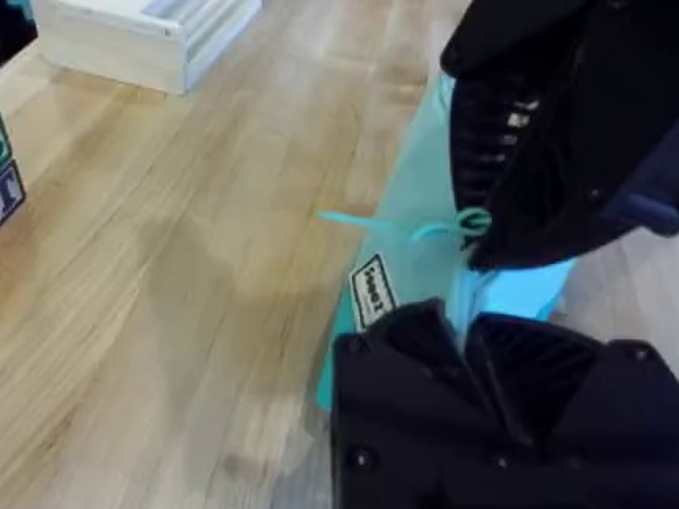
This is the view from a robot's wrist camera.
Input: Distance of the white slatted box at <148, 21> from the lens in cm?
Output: 38.9 centimetres
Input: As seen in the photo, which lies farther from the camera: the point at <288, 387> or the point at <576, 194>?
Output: the point at <288, 387>
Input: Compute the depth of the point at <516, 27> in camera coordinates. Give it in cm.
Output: 17.1 centimetres
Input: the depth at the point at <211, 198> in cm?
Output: 34.9 centimetres
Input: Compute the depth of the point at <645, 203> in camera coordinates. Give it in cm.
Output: 14.7 centimetres
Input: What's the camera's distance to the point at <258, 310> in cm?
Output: 29.5 centimetres
